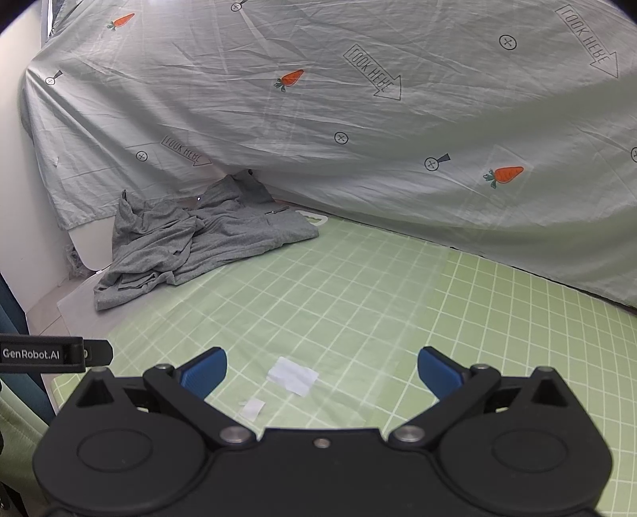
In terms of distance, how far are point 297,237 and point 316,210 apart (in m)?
0.128

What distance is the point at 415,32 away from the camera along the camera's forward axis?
36.5cm

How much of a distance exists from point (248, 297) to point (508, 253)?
1.651ft

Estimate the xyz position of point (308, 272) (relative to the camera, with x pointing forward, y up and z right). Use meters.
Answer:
(0.528, 0.007, -0.029)

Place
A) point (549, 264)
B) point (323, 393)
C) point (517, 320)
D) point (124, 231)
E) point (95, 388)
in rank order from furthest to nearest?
1. point (124, 231)
2. point (549, 264)
3. point (517, 320)
4. point (323, 393)
5. point (95, 388)

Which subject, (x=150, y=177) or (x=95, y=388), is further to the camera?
(x=150, y=177)

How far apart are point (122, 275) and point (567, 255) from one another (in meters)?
0.893

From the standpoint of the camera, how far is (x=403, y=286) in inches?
19.20

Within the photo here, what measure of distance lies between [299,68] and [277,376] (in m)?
0.580

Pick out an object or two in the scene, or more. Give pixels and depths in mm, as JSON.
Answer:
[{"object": "cloth", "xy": [225, 225], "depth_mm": 636}]

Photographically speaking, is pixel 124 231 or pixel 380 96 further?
pixel 124 231

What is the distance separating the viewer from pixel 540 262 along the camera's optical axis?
18.93 inches

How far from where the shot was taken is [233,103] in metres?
0.575

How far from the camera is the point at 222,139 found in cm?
62.3

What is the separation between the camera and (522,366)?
336 mm

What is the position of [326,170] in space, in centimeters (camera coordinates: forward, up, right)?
(61.7, 23.0, 0.3)

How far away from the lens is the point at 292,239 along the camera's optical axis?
1.970ft

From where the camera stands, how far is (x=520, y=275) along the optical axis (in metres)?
0.493
